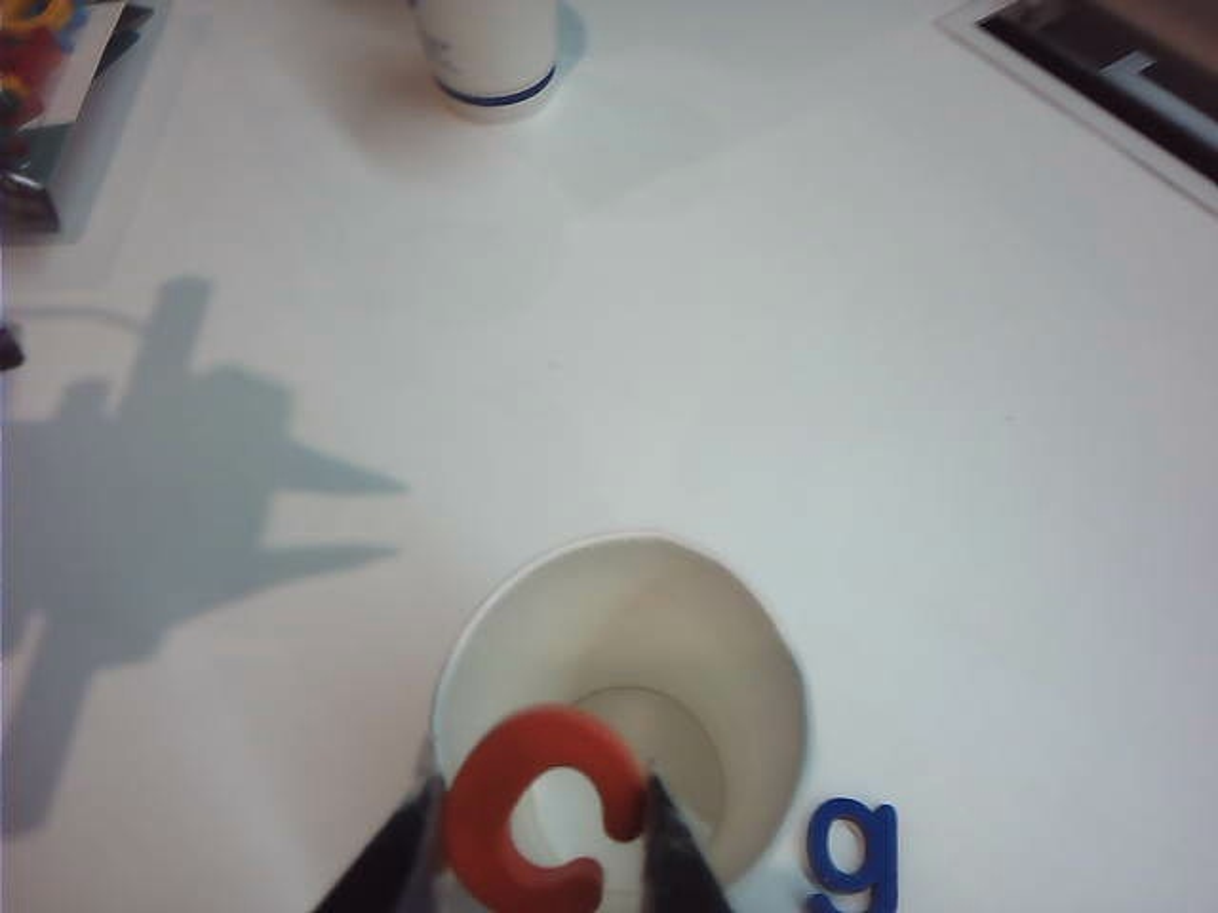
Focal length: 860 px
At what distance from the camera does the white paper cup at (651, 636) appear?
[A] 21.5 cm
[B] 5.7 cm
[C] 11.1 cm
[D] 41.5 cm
[A]
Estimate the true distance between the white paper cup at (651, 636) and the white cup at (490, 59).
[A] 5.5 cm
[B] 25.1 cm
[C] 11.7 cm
[B]
